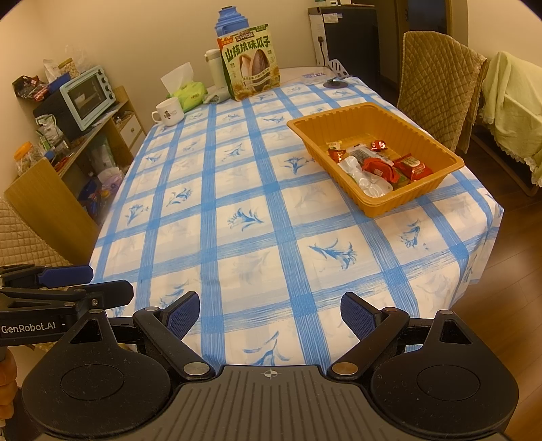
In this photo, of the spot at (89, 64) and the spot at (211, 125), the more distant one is the spot at (89, 64).
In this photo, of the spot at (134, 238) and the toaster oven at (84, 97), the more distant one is the toaster oven at (84, 97).
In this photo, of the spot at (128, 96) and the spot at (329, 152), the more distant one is the spot at (128, 96).
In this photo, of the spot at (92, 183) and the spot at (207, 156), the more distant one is the spot at (92, 183).
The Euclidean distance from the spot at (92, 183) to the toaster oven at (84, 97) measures 511 mm.
